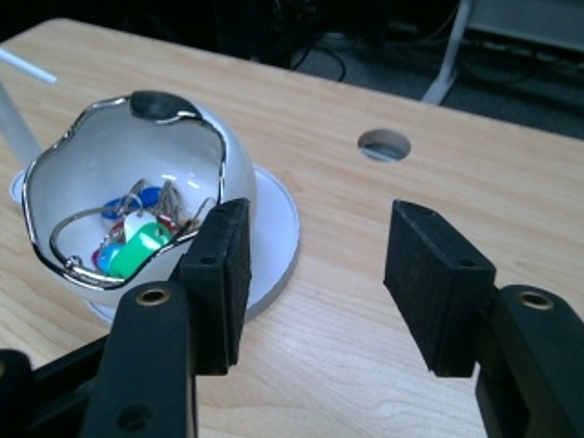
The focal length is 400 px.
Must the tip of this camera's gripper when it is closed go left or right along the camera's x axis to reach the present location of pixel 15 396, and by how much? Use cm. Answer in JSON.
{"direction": "left", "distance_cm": 4.5}

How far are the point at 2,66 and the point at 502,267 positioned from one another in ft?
1.983

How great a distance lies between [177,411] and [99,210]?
9.74 inches

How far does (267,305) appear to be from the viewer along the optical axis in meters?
0.266

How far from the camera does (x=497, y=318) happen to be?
0.069 m

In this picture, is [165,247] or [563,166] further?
[563,166]

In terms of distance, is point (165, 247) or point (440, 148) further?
point (440, 148)

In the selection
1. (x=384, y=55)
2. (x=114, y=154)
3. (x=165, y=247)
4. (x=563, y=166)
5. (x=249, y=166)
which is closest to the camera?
(x=165, y=247)

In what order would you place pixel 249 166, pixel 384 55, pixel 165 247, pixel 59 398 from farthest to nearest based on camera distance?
1. pixel 384 55
2. pixel 249 166
3. pixel 165 247
4. pixel 59 398

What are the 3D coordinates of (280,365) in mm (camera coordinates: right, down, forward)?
(-7, 90, 242)

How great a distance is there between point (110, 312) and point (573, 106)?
1.804m

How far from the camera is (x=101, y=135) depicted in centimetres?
25.9

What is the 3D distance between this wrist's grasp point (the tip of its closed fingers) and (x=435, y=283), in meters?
0.040

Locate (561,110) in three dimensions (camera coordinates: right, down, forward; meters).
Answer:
(1.016, -0.410, 1.498)

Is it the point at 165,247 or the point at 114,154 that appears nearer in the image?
the point at 165,247

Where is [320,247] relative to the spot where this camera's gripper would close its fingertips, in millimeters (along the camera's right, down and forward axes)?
(14, 15, 188)

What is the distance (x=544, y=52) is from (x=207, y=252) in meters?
2.101

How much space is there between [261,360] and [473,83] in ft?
5.604

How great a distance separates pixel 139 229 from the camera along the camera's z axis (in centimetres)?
26.3

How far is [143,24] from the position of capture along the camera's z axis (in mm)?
1372

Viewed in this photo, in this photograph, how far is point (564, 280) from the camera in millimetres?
278

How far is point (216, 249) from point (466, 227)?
10.83 inches

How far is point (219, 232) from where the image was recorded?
0.285 ft

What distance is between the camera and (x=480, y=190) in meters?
0.336

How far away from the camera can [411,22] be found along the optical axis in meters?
1.840

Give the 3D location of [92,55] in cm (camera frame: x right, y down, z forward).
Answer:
(-26.0, -21.2, 50.9)

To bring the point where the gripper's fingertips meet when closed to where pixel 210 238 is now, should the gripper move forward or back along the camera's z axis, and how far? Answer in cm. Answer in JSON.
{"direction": "back", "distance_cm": 2.9}
